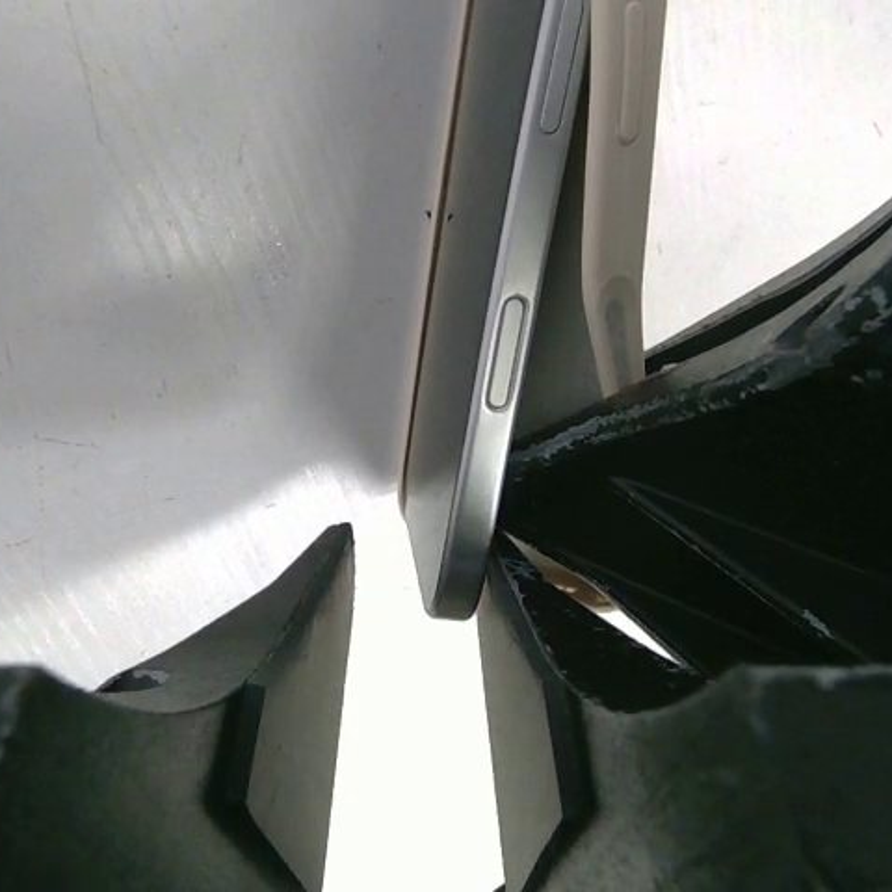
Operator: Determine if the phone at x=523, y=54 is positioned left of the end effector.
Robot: no
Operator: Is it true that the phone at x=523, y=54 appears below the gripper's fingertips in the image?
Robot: no
